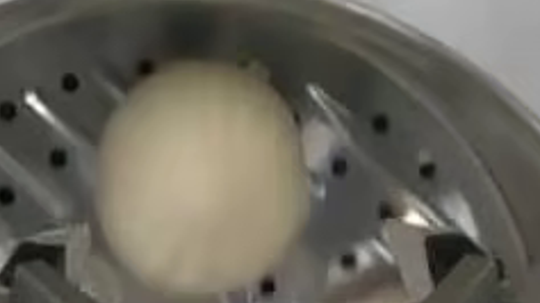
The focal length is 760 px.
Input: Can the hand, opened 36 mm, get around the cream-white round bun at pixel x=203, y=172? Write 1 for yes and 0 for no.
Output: 0
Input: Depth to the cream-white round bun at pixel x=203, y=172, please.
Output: It's 0.229 m away.
